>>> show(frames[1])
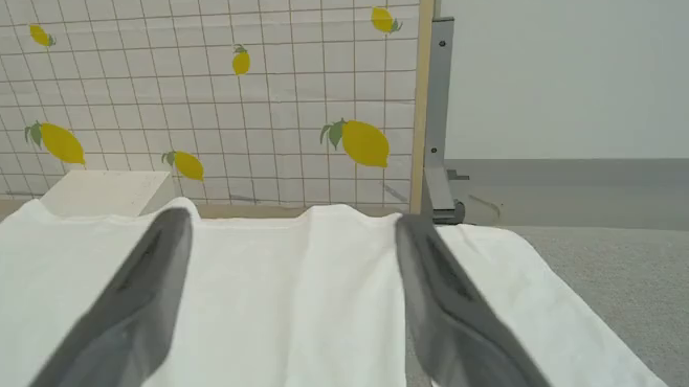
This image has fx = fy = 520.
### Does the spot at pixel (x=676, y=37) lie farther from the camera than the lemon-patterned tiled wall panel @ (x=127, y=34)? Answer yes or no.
yes

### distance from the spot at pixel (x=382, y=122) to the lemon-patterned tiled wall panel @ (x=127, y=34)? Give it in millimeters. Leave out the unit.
457

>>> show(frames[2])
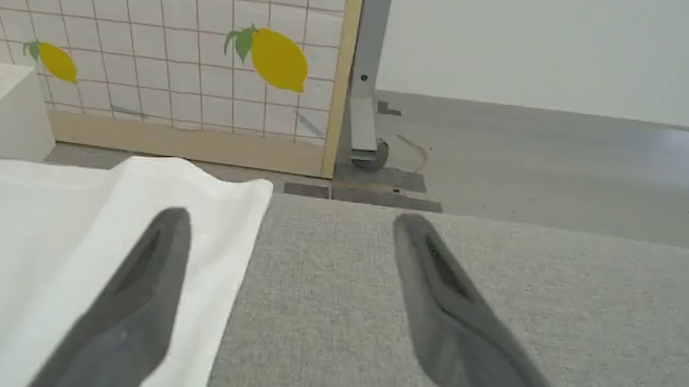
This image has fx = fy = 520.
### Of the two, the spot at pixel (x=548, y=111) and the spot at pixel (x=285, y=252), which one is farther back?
spot at pixel (x=548, y=111)

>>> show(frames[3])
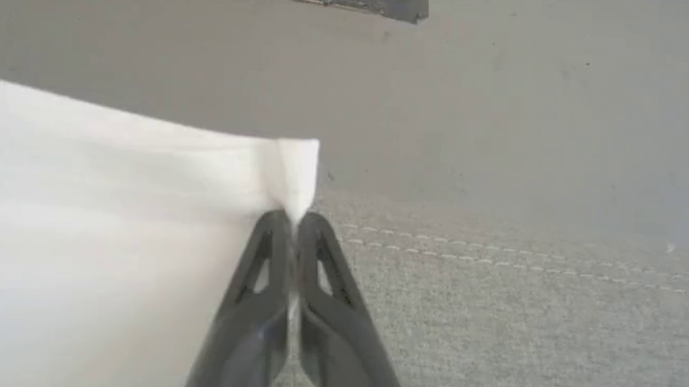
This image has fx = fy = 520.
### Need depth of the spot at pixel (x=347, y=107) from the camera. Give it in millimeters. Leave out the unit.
552

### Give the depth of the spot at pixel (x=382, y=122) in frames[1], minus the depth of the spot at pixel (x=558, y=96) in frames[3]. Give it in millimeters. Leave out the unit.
230

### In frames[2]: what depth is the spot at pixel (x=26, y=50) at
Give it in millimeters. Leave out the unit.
698

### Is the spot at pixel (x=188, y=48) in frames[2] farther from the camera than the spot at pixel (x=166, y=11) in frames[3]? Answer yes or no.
yes

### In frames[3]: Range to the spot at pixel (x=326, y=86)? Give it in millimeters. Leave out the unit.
552

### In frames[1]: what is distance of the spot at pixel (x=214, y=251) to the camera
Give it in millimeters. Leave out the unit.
380

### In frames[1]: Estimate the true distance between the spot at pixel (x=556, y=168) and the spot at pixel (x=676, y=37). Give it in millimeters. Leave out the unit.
306

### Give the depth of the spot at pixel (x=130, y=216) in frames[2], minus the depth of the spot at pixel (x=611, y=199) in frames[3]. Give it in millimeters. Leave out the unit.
-393

